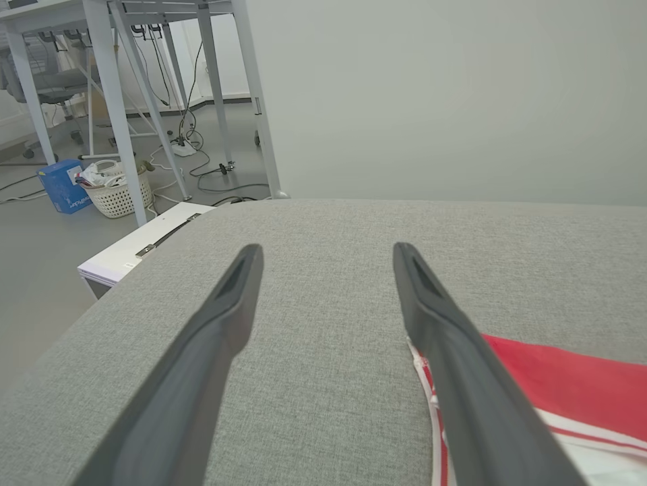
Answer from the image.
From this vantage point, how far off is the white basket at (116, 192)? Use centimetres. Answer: 129.9 cm
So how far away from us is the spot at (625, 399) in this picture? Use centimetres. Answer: 19.2 cm
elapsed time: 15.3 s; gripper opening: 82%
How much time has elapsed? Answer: The elapsed time is 15.3 s.
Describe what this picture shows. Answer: Two grey gripper fingers reach over a grey surface with a red and white item on it, with a white panel behind and a floor with white frame legs, cables, a basket and a blue box at the left.
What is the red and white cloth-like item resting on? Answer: It is resting on the grey fabric-like surface.
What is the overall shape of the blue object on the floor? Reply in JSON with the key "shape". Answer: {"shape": "box-shaped"}
